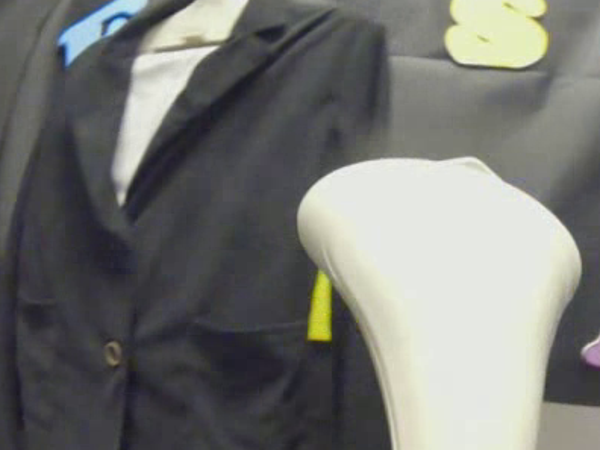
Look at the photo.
Tell me the distance from the viewpoint to the jacket at x=175, y=265. I need it in mm. Leave out the unit. 436
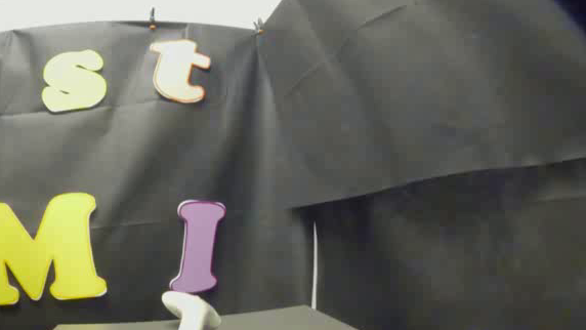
Tell me the distance from the viewpoint to the spot at x=394, y=63. I need it in mm. Leave out the unit. 632
